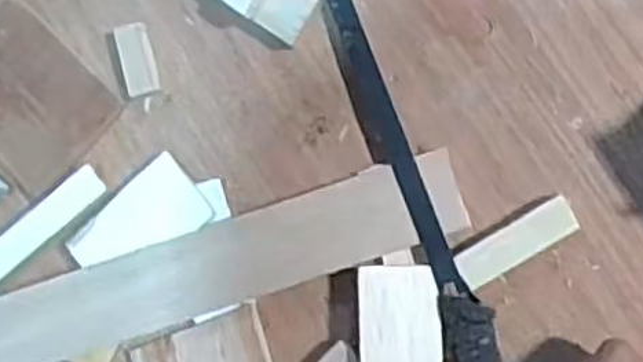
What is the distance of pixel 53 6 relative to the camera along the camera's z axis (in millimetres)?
525

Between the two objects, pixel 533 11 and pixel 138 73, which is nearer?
pixel 533 11

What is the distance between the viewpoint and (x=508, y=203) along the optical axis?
0.463 m

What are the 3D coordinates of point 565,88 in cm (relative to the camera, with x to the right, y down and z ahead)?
(12.3, -4.6, 46.0)

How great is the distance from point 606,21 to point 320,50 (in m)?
0.147

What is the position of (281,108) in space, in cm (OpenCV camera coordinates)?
(-2.1, -3.8, 49.4)

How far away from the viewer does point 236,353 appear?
1.573ft

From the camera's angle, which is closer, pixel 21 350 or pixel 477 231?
pixel 477 231

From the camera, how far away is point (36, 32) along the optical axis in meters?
0.523

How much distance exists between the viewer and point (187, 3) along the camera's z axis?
50.8 cm

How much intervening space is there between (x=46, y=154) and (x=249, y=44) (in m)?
0.127

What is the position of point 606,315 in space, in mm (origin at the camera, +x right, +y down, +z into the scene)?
(141, 67, 450)

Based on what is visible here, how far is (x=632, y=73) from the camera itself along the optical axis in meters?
0.453

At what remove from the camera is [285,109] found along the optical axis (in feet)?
1.619

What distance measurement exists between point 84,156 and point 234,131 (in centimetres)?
8.3

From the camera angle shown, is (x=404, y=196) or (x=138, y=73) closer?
(x=404, y=196)

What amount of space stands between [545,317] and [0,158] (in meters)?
0.308

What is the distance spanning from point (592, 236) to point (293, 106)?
168 mm

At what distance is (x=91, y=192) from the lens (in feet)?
1.671

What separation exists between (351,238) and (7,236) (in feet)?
0.620

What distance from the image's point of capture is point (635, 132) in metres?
0.451
